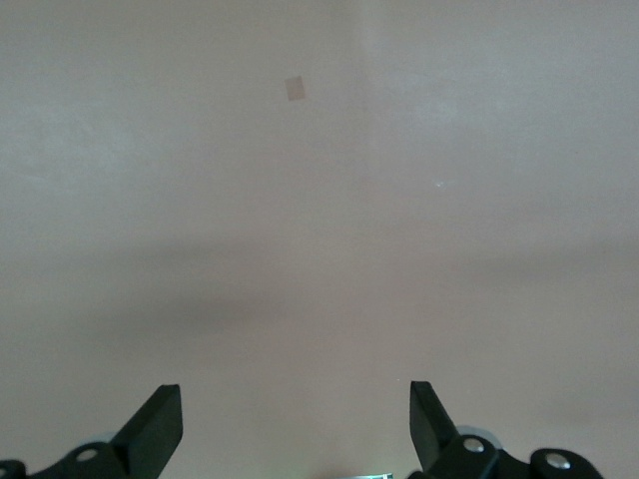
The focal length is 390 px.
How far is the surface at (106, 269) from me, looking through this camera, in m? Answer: 0.58 metres.
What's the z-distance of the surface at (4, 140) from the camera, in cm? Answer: 54 centimetres.
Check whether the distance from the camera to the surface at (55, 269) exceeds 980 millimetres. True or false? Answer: False.
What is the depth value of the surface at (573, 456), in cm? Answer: 9 centimetres.
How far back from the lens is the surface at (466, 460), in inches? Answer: 4 inches.
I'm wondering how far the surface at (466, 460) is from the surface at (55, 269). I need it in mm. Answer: 658 millimetres.
